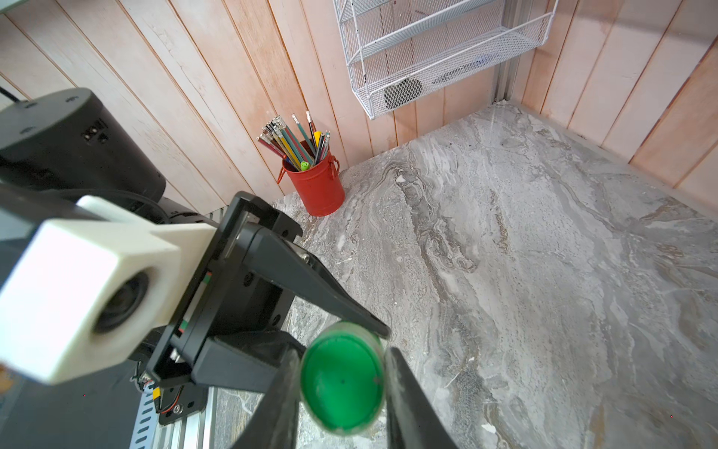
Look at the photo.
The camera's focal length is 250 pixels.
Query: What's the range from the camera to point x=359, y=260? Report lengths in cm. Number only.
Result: 44.0
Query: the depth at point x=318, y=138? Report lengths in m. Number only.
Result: 0.480
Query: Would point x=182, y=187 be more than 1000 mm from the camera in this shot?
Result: No
